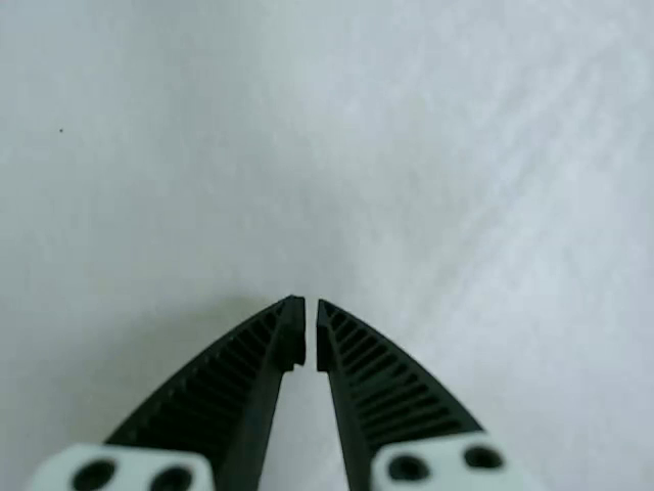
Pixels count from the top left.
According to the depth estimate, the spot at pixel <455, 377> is 5.2 in from the camera.
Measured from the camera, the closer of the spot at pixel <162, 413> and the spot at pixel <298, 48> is the spot at pixel <162, 413>.
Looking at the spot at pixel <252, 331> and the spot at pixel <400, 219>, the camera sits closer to the spot at pixel <252, 331>.
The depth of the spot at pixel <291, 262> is 5.5 in.
